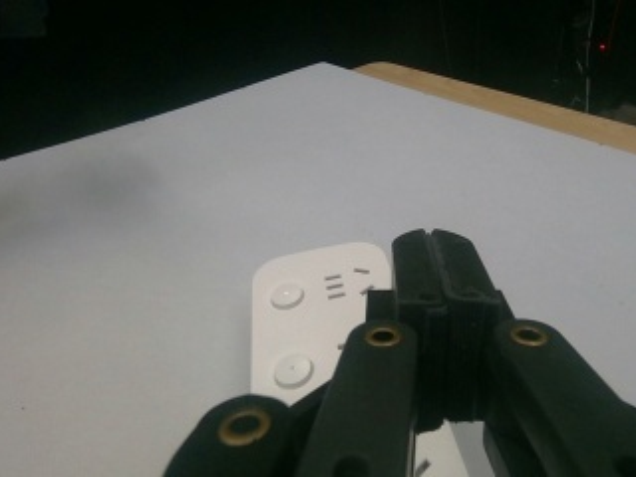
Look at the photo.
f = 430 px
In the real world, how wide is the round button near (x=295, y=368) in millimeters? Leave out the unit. 14
